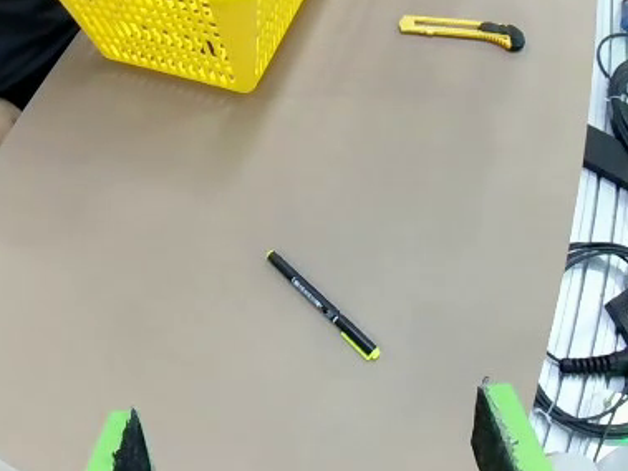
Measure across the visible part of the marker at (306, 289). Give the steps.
Actual span: about 13.2 cm
Edges: (269, 252), (375, 358)
Span in pixels = sqrt((375 - 269)^2 + (358 - 252)^2) = 150 px
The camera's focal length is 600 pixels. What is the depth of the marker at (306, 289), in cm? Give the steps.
Depth = focal length * actual span / span in pixels = 600 * 13.2 / 150 = 52.8 cm
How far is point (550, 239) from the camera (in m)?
0.527
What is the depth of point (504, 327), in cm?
49.7
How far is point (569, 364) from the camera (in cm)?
60.3
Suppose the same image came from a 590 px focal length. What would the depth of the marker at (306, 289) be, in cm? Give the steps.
Depth = focal length * actual span / span in pixels = 590 * 13.2 / 150 = 51.9 cm
